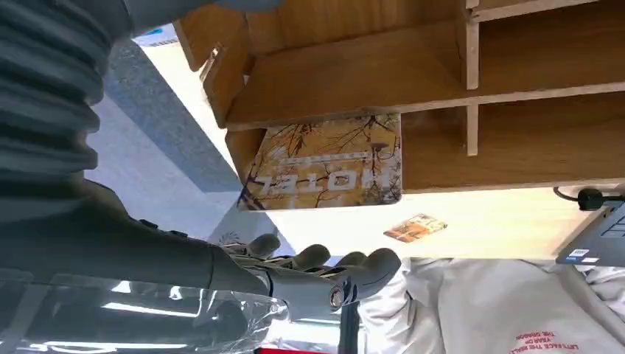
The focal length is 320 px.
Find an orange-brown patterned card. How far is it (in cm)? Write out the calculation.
Location: (326, 165)
Endpoints: (251, 166), (401, 158)
Size in pixels = √((401 − 251)² + (166 − 158)²) = 150 px
Real size ≈ 5.3 cm
Distance = focal length × real size / size in pixels = 320 × 5.3 / 150 = 11.3 cm
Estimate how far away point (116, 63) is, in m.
1.234
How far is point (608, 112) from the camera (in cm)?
11.9
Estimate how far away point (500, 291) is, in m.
0.735
